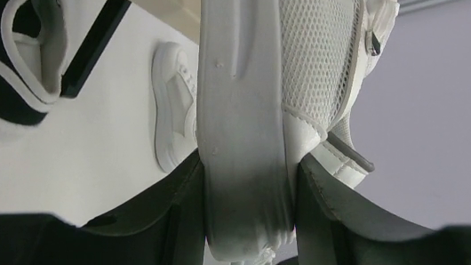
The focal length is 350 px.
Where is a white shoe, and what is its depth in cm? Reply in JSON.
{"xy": [173, 80], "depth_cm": 61.5}
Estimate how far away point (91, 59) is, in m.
0.403
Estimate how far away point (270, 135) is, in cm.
11.9
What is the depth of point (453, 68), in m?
0.792
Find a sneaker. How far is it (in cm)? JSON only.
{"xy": [291, 42], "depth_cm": 11.9}
